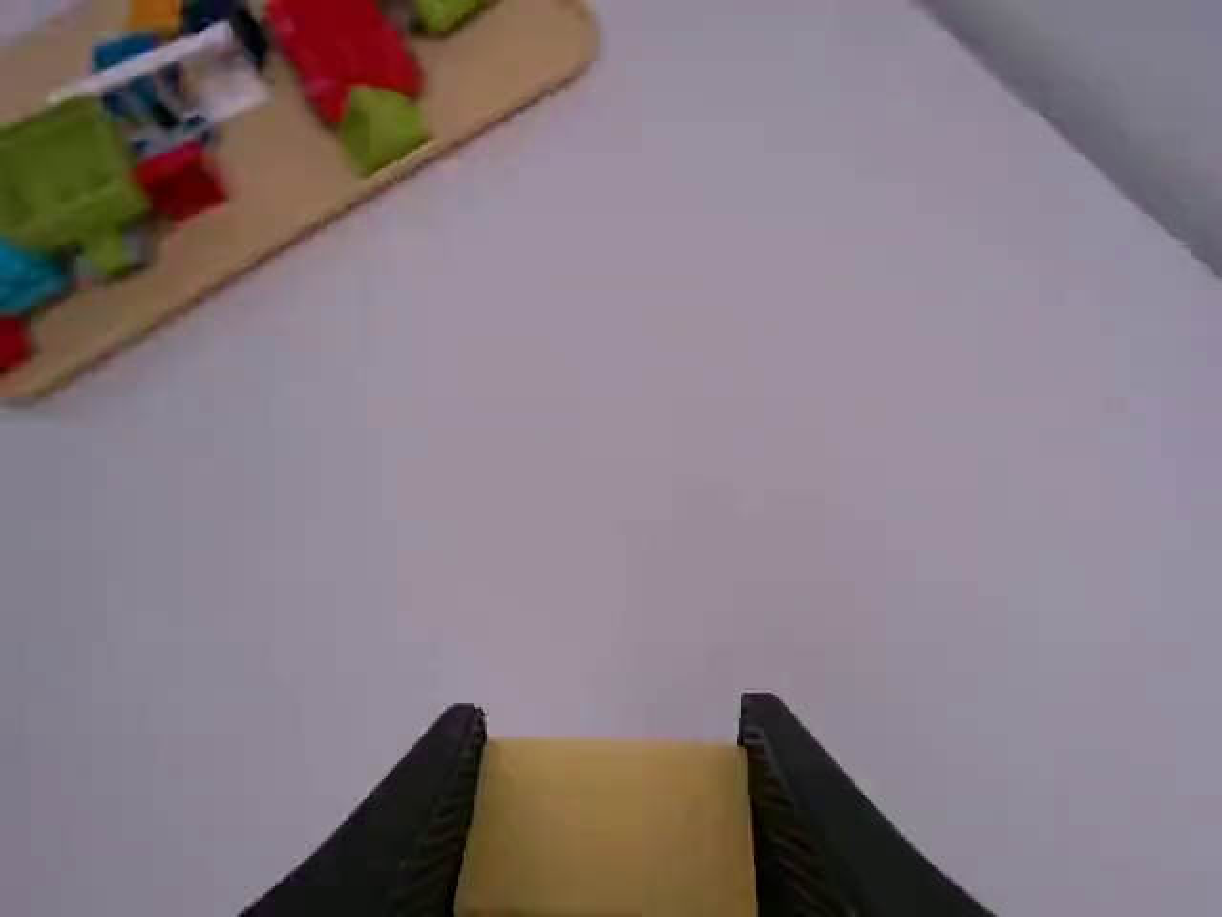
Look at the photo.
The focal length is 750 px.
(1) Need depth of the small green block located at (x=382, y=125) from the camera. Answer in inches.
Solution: 14.7 inches
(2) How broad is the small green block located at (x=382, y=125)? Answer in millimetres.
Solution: 44 millimetres
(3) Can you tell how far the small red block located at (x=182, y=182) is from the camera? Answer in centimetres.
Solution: 37.7 centimetres
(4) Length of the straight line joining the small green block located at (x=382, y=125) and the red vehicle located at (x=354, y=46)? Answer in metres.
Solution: 0.054 metres
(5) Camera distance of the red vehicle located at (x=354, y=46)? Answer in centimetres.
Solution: 38.8 centimetres
